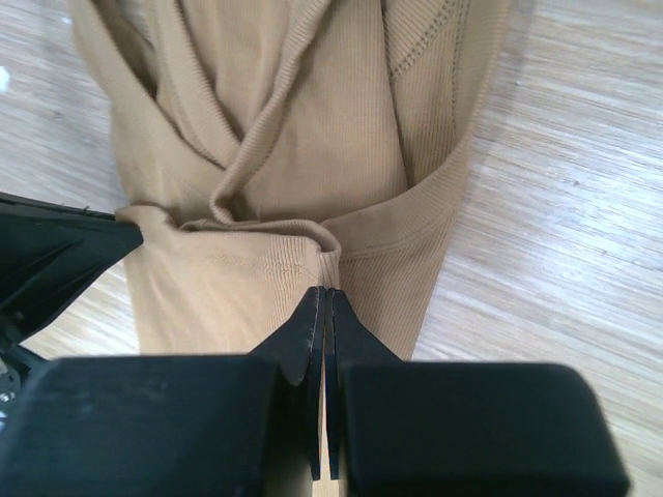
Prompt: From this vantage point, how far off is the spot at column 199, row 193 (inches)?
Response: about 8.2 inches

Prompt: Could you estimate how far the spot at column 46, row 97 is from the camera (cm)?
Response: about 23.9 centimeters

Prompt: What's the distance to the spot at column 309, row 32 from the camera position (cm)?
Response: about 15.7 centimeters

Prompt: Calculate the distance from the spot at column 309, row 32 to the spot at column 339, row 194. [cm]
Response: about 6.6 centimeters

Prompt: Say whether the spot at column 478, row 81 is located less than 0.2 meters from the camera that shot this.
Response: yep

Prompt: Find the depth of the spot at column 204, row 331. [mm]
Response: about 233 millimeters

